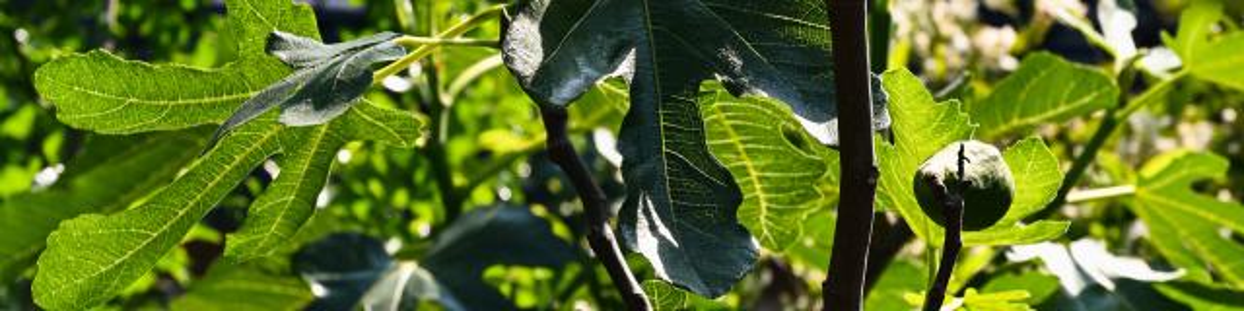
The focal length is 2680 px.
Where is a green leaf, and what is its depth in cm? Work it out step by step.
Pixel: (939, 133)
Endpoints: (883, 82), (1062, 232)
Span in pixels = √((1062 - 883)² + (232 - 82)²) = 234 px
Physical span ≈ 9.5 cm
Depth = focal length · physical span / span in pixels = 2680 · 9.5 / 234 = 108.8 cm
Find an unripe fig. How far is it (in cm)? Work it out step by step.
Pixel: (974, 183)
Endpoints: (912, 181), (1013, 187)
Span in pixels = √((1013 - 912)² + (187 - 181)²) = 101 px
Physical span ≈ 3.8 cm
Depth = focal length · physical span / span in pixels = 2680 · 3.8 / 101 = 100.8 cm
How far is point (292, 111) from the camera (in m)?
1.063
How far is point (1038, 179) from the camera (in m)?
1.095
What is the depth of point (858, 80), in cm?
92.9
